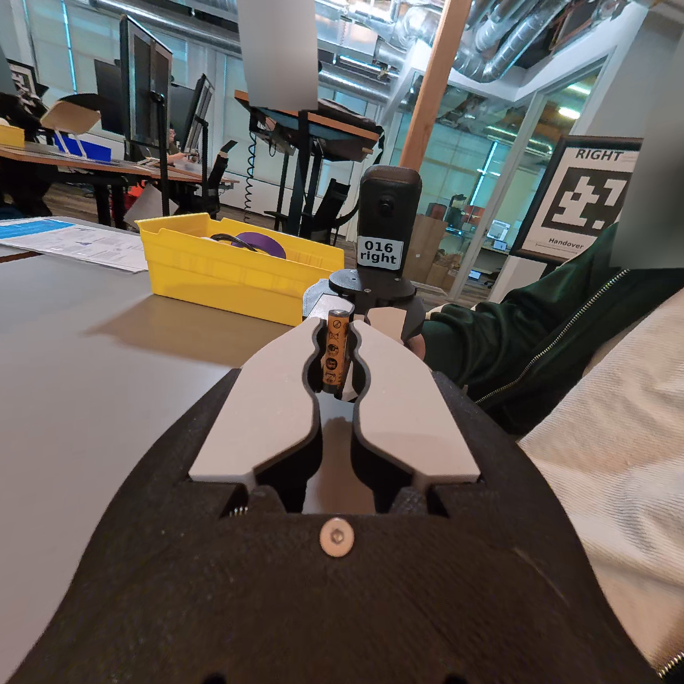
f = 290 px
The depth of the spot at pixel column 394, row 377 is 3.6 in.
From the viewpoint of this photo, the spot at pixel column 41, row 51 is 192.4 in away.
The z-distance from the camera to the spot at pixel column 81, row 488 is 7.0 in.
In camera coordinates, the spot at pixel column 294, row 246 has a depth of 22.7 in.
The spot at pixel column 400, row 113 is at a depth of 187.2 in.
